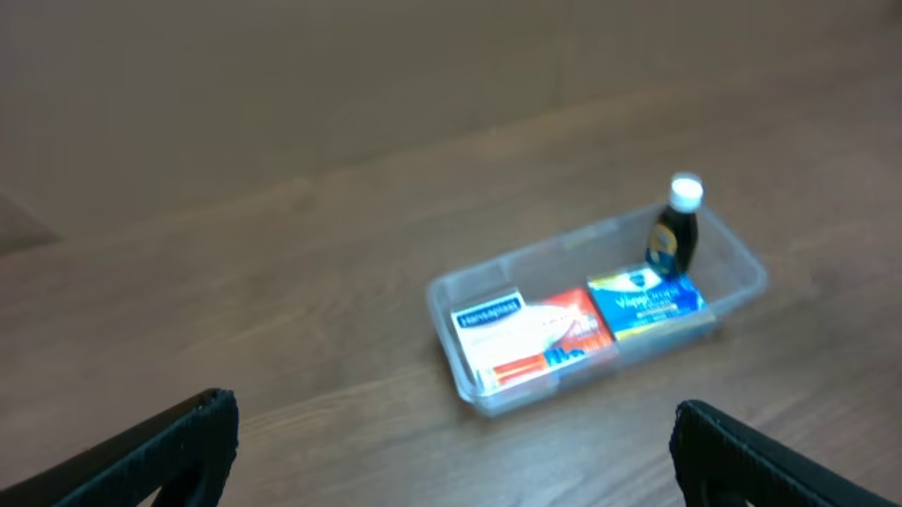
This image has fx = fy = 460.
(1) Tell me whether the container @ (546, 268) is left or right of the end effector.
Solution: Right
(2) whats the distance gripper tips -> the white cap
Roughly is fine. Don't use digits.
Solution: Forty-five centimetres
(3) How far in the gripper's pointing direction does the container lie beyond the fingertips? Roughly is fine. Don't use digits.
Solution: Thirty-nine centimetres
